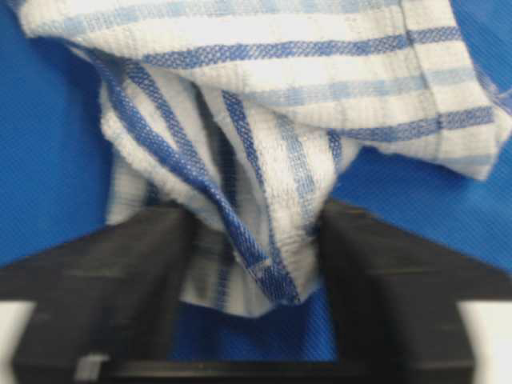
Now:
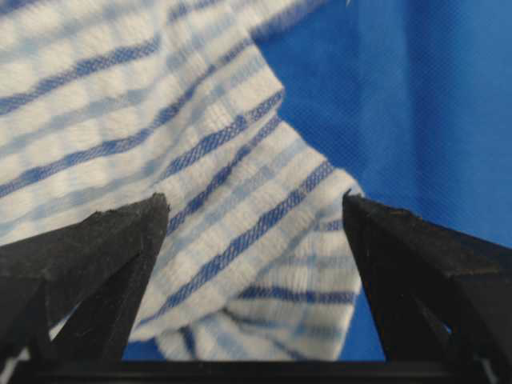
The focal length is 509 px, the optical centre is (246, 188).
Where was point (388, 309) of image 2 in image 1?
on the gripper
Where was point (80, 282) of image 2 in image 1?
on the gripper
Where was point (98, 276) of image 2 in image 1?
on the gripper
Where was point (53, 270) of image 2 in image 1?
on the gripper
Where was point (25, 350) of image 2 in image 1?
on the gripper
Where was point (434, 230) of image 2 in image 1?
on the gripper
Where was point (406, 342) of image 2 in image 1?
on the gripper
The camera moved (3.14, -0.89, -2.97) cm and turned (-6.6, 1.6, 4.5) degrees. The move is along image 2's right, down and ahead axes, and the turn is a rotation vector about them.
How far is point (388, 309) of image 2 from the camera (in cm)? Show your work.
Match in image 1: it moves with the camera, so can't triangulate
Estimated depth ≈ 13.0 cm
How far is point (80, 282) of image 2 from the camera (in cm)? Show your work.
Match in image 1: it moves with the camera, so can't triangulate
Estimated depth ≈ 10.4 cm
